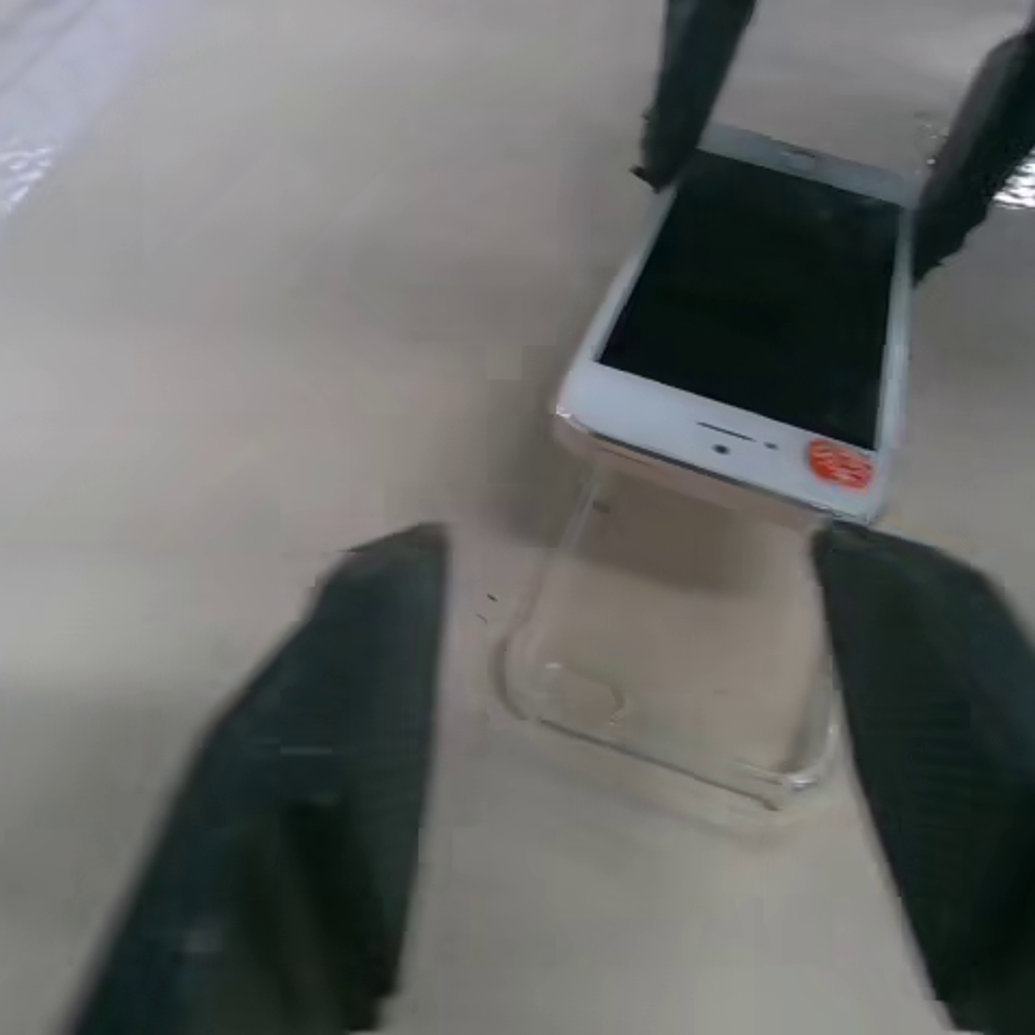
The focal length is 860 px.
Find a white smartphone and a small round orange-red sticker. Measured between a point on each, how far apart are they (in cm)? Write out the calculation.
White smartphone: at (740, 365), depth ~ 15.6 cm
Small round orange-red sticker: at (837, 464), depth ~ 14.3 cm
Offset across the image ~ 2.3 cm
Depth offset = 15.6 - 14.3 = 1.3 cm
Distance = sqrt(offset across the image**2 + depth offset**2) = sqrt(2.3**2 + 1.3**2) = 2.6 cm
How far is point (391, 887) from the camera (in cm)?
7.1
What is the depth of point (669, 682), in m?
0.150
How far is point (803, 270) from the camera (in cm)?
17.8
